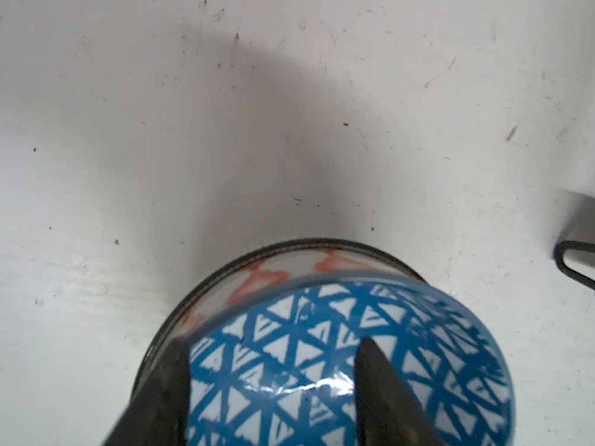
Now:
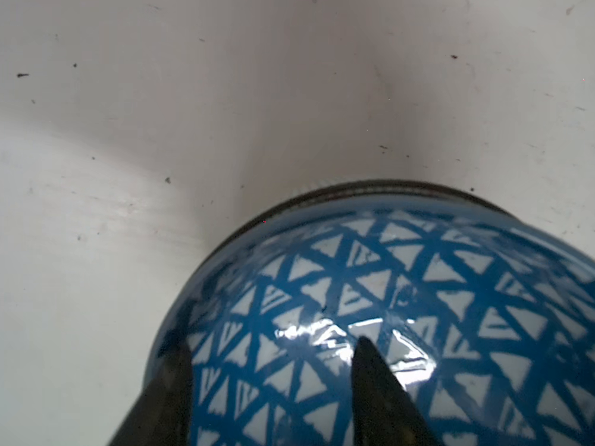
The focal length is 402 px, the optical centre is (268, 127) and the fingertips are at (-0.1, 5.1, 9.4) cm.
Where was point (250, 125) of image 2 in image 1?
[186, 190]
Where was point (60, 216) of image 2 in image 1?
[19, 283]
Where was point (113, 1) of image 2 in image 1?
[67, 96]
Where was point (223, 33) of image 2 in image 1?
[160, 116]
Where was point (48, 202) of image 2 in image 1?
[8, 271]
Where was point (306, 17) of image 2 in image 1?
[227, 101]
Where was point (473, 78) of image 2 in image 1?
[363, 140]
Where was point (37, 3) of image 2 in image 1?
[2, 102]
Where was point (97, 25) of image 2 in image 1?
[53, 116]
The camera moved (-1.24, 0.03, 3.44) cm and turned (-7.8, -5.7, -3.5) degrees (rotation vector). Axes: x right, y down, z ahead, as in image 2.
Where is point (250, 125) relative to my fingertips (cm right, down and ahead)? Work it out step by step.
Match in image 1: (186, 190)
Lens distortion: small
With the camera's turn undone = (186, 190) rotated by (7.8, 5.7, 3.5) degrees = (226, 130)
Disparity in x = 226 - 250 = -24 px
Pixels from centre = 226 - 268 = -42 px
Depth = (focal length * move right - pixels from centre * move ahead) / disparity = (402 * (-1.24) - (-42) * 3.44) / (-24) = (-498.48 - (-144.48)) / (-24) = -354 / (-24) = 14.8 cm
Right of the camera = (x - centre x) * depth / focal length = (250 - 268) * 14.8 / 402 = -0.7 cm
Down from the camera = (y - centre y) * depth / focal length = (125 - 127) * 14.8 / 402 = -0.1 cm
From the fingertips = (right, down, depth) - fingertips = (-0.7, -0.1, 14.8) - (-0.1, 5.1, 9.4) = (-0.6, -5.2, 5.4) cm
Between the fingers? no
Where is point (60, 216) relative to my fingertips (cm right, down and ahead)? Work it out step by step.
Match in image 1: (19, 283)
Lens distortion: small, but non-square pixels can throw off triangulation
Depth by eye ≈ 14.7 cm
Right of the camera ≈ -7.6 cm
Down from the camera ≈ 3.1 cm
From the fingertips = (right, down, depth) - fingertips = (-7.6, 3.1, 14.7) - (-0.1, 5.1, 9.4) = (-7.5, -2.0, 5.3) cm
Between the fingers? no
